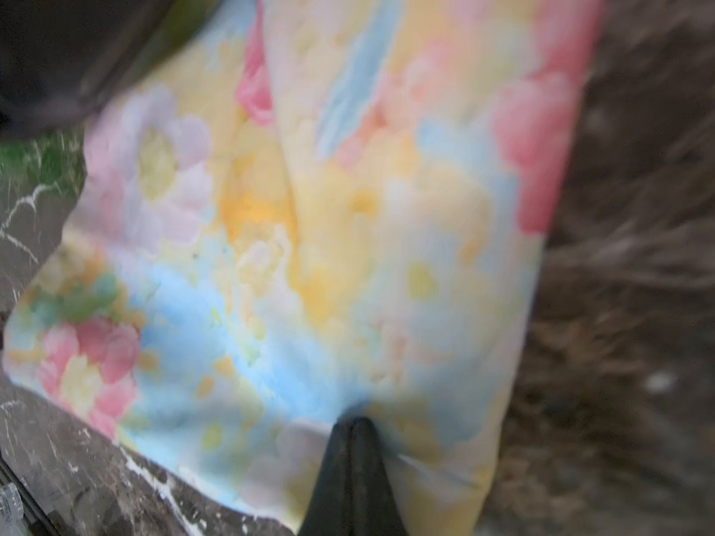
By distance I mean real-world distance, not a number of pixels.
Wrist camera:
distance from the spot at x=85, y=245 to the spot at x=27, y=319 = 4 centimetres
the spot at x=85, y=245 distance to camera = 14 centimetres
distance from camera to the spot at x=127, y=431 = 12 centimetres
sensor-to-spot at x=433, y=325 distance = 8 centimetres
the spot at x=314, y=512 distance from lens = 6 centimetres
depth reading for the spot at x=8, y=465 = 43 centimetres
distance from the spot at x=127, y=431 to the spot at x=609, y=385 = 16 centimetres
